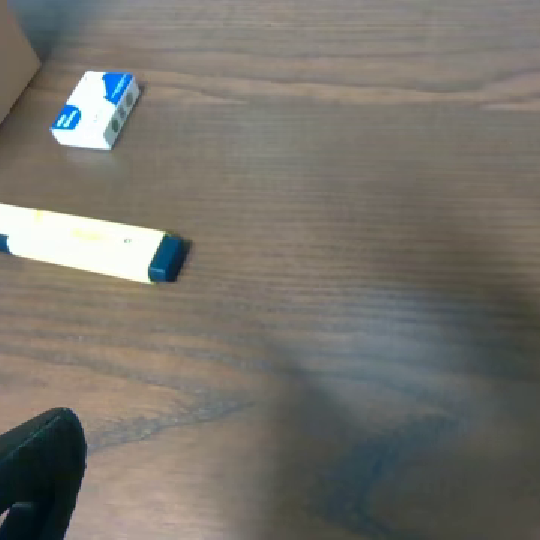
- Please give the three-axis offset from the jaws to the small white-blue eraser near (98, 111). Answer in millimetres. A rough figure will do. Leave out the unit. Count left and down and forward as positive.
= (125, -38, 215)
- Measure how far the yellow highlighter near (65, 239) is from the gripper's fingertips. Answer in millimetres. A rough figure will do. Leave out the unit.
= 184
